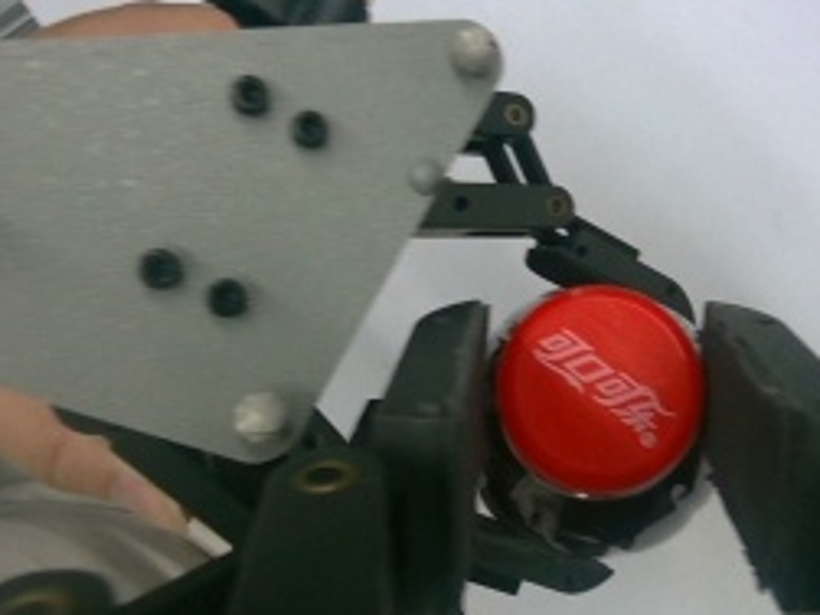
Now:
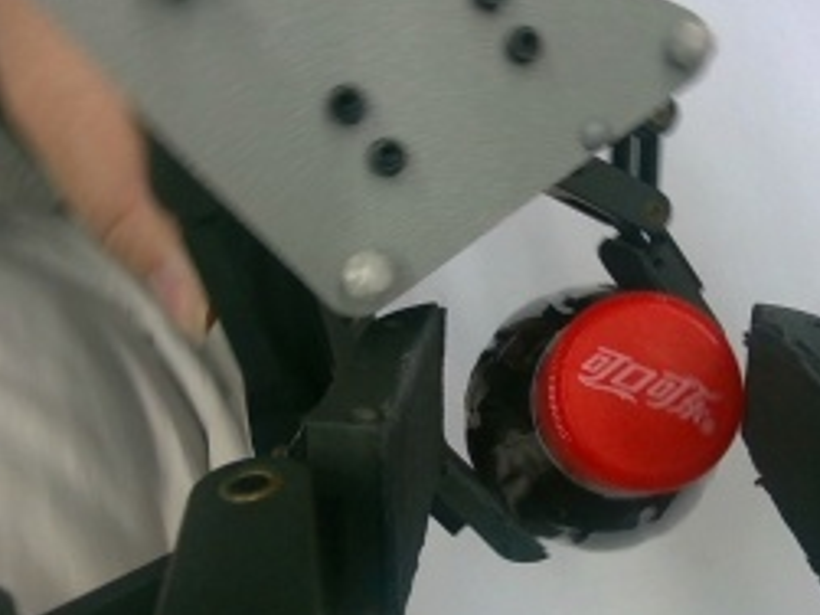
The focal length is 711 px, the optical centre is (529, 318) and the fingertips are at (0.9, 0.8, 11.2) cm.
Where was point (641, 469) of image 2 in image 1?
[615, 468]
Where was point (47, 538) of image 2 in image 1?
out of view
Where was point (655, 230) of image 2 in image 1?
[567, 222]
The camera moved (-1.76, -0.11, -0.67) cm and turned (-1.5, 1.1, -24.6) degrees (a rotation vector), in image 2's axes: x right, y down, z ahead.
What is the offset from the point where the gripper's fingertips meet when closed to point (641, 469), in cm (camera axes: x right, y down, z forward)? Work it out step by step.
Same point in image 1: (615, 468)
Lens distortion: small
Without the rotation = (615, 468) rotated by (1.5, -1.1, 24.6) degrees = (535, 468)
Shift in x = 535 - 641 = -106 px
Pixels from centre = 535 - 529 = 6 px
Depth = (focal length * move right - pixels from centre * move ahead) / shift = (711 * (-1.76) - 6 * (-0.67)) / (-106) = (-1251.36 - (-4.02)) / (-106) = -1247.34 / (-106) = 11.8 cm
Right of the camera = (x - centre x) * depth / focal length = (641 - 529) * 11.8 / 711 = 1.9 cm
Down from the camera = (y - centre y) * depth / focal length = (469 - 318) * 11.8 / 711 = 2.5 cm
Offset = (right, down, depth) - fingertips = (1.9, 2.5, 11.8) - (0.9, 0.8, 11.2) = (1.0, 1.7, 0.6) cm
Would the fingertips close on that exact spot? maybe
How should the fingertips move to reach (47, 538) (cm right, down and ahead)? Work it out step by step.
Same point in image 1: out of view, so can't triangulate
Depth ~ 25.9 cm
Right of the camera ~ -17.7 cm
Down from the camera ~ 8.1 cm
Offset = (right, down, depth) - fingertips = (-17.7, 8.1, 25.9) - (0.9, 0.8, 11.2) = (-18.6, 7.3, 14.7) cm
Would the fingertips close on that exact spot? no
